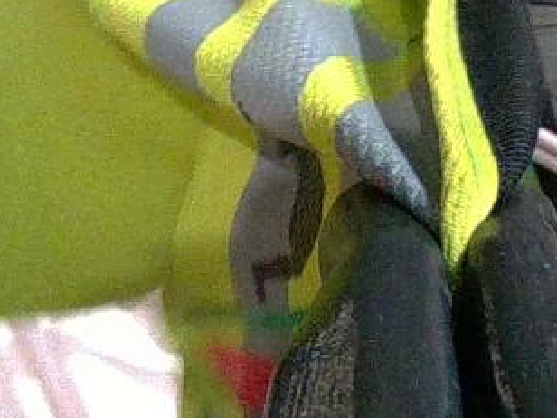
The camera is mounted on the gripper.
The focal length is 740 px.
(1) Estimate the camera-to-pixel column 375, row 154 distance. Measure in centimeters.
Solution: 8.0
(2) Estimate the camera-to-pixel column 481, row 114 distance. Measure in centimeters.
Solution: 8.4
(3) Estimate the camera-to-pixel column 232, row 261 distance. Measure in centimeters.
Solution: 12.8
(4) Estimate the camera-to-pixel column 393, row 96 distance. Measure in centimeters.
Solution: 8.9
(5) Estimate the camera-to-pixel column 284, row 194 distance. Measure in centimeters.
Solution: 11.5
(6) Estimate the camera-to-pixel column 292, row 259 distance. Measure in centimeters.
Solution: 11.5
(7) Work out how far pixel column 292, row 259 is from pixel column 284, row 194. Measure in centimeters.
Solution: 1.0
